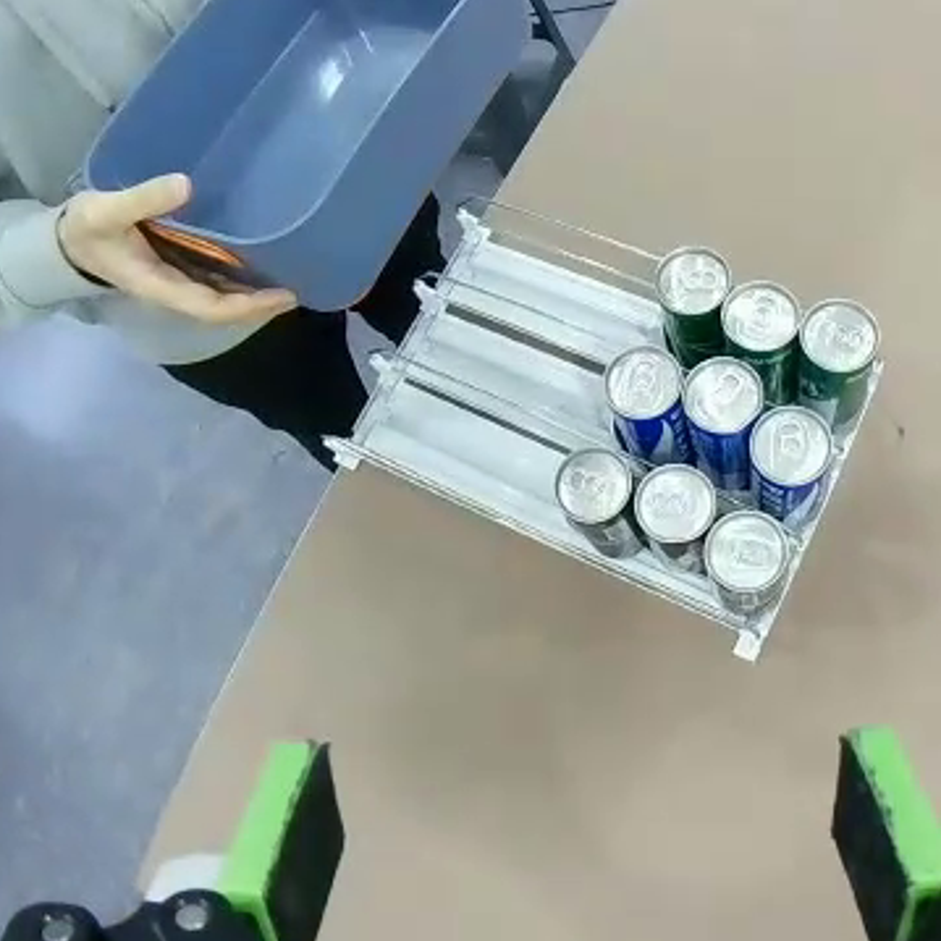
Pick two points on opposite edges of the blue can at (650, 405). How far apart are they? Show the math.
True span ~ 4.3 cm
Opposite edges: (611, 411), (679, 402)
Apparent span = sqrt((679 - 611)**2 + (411 - 402)**2) = 69 px
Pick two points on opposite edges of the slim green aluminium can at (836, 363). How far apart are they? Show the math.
True span ~ 4.8 cm
Opposite edges: (801, 361), (874, 366)
Apparent span = sqrt((874 - 801)**2 + (366 - 361)**2) = 73 px
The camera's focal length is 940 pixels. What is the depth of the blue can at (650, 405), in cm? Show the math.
Depth = focal length * true span / apparent span = 940 * 4.3 / 69 = 58.6 cm
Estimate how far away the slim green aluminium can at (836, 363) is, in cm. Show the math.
Depth = focal length * true span / apparent span = 940 * 4.8 / 73 = 61.8 cm
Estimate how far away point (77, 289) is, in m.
0.545
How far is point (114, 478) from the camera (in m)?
1.863
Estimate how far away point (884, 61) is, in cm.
81.2
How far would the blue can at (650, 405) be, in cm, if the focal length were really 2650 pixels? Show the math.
Depth = focal length * true span / apparent span = 2650 * 4.3 / 69 = 165.1 cm
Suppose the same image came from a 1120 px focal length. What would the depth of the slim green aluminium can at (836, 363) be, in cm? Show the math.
Depth = focal length * true span / apparent span = 1120 * 4.8 / 73 = 73.6 cm
